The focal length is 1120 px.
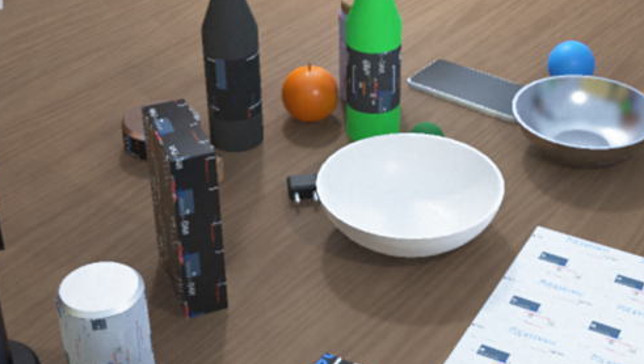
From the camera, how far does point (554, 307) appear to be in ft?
3.32

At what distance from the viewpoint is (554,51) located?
1330 mm

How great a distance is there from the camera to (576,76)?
127.2 centimetres

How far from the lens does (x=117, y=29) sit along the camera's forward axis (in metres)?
1.50

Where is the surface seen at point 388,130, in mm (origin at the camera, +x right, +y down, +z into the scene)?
(74, -58, 1244)

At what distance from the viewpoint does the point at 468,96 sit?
1320 millimetres

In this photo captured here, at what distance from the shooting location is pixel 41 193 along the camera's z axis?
3.879 feet

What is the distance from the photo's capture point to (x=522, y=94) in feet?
4.09

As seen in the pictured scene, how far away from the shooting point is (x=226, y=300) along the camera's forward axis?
1016 millimetres

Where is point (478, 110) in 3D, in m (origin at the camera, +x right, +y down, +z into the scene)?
(0.183, -0.084, 1.304)

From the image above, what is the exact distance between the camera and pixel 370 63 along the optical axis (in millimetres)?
1192
